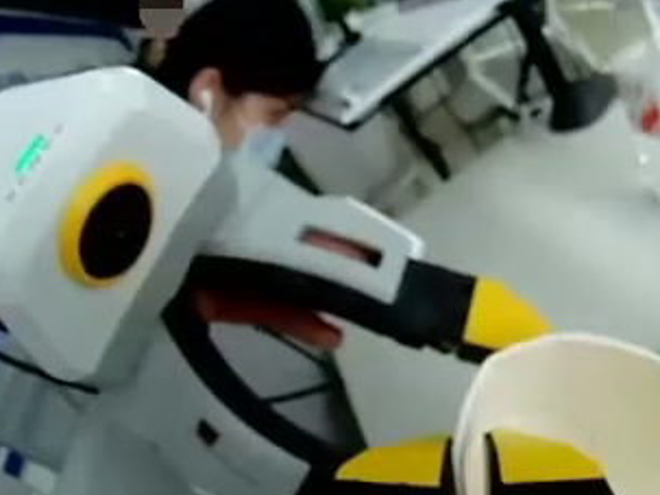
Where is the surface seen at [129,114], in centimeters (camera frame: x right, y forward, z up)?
(-4.1, 8.3, 2.5)

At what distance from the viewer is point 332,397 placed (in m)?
0.36

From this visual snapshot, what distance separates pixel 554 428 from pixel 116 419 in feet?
0.40

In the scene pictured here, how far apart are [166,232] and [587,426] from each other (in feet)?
0.39

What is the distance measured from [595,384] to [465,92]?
1568mm

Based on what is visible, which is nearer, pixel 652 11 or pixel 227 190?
pixel 227 190

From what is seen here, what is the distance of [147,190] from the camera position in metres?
0.09

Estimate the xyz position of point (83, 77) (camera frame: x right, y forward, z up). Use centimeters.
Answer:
(-5.3, 8.1, 3.2)

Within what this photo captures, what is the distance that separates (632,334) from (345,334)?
242mm

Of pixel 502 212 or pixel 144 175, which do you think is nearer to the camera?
pixel 144 175

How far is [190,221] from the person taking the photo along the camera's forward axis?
0.11 m

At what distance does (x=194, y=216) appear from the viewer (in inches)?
4.49

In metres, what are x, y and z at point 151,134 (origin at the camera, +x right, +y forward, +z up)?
(-0.038, 0.089, 0.022)

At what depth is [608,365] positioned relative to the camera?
103 mm

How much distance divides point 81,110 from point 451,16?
449 millimetres

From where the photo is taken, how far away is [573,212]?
0.32 meters

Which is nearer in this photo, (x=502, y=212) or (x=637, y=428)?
(x=637, y=428)

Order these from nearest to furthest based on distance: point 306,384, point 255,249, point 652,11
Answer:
point 255,249, point 652,11, point 306,384

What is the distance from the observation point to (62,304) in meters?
0.09

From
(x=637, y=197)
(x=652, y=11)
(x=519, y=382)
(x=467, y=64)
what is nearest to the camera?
(x=519, y=382)

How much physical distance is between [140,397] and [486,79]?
1.42 m

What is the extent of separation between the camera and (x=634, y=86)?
21.4cm

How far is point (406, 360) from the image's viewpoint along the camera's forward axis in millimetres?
329
